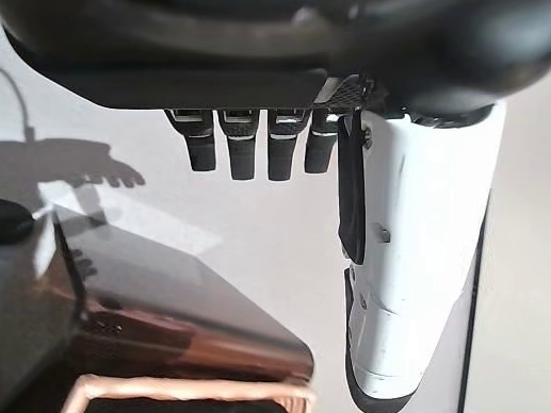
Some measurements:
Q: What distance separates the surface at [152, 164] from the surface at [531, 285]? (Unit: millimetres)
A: Straight line: 1802 mm.
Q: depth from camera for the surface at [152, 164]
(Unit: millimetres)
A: It's 625 mm away.
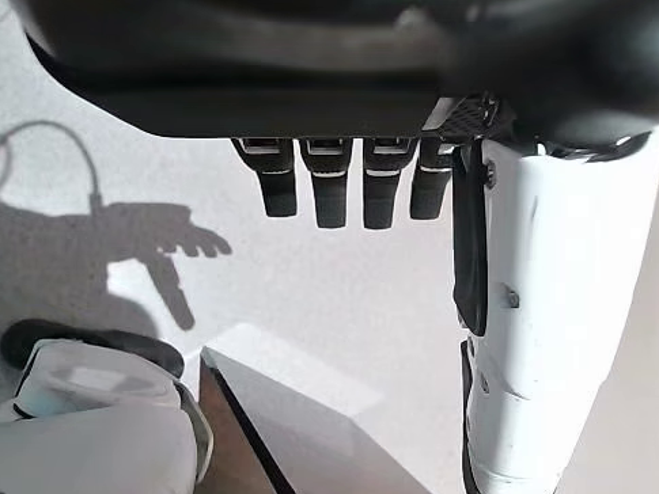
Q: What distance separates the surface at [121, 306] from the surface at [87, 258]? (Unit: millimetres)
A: Straight line: 65 mm.
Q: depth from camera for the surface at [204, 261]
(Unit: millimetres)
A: It's 579 mm away.
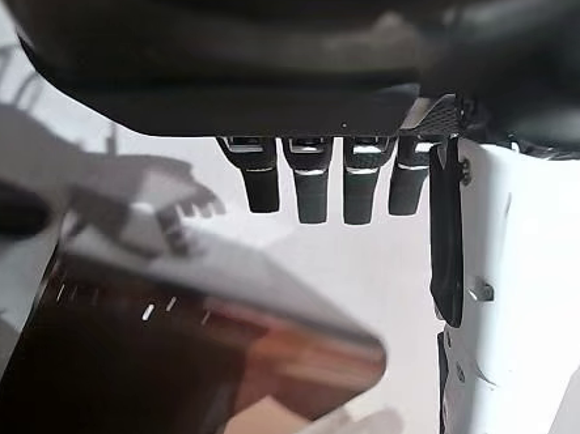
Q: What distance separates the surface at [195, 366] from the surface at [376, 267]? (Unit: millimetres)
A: Straight line: 595 mm.
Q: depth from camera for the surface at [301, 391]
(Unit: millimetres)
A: It's 367 mm away.
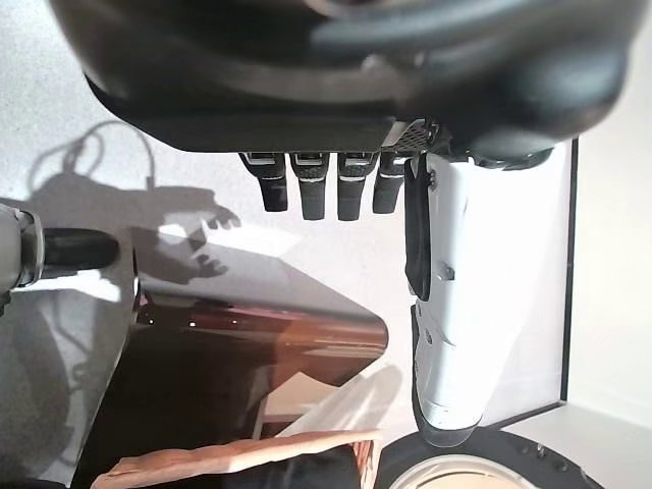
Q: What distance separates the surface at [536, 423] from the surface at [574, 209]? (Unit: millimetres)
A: Straight line: 1084 mm.
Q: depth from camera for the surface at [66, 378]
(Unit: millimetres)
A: It's 506 mm away.
